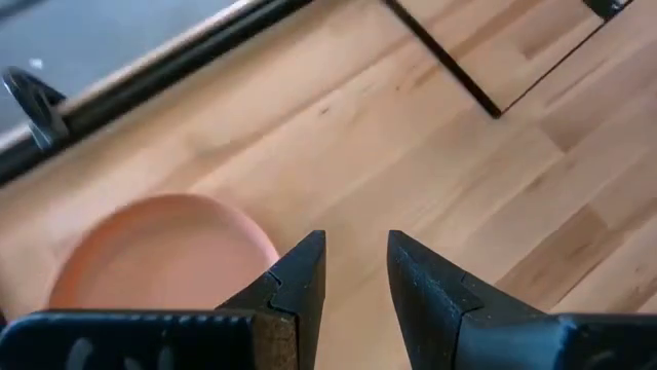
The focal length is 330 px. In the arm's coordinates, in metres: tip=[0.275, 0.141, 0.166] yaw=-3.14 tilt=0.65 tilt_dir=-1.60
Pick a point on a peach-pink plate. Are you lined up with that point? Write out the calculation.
Peach-pink plate: at (177, 252)
Spot straight below the gripper: (339, 273)
Gap right in the picture ≈ -0.138 m
Gap up in the picture ≈ 0.016 m
Picture right, in the arm's axes = (cos(yaw), sin(yaw)) = (cos(-3.14), sin(-3.14)) = (-1.000, -0.002)
Picture up, in the arm's axes = (-sin(yaw), cos(yaw)) = (0.002, -1.000)
Move = gap right × picture right + gap up × picture up = -0.138 × (-1.000, -0.002) + 0.016 × (0.002, -1.000) = (0.138, -0.016) m
Goal = tip + move = (0.275, 0.141) + (0.138, -0.016) = (0.413, 0.125) m
Length of the move = √(0.138² + (-0.016)²) = 0.139 m
Lined up (within 0.02 m)? 0.139 ≥ 0.02, so no
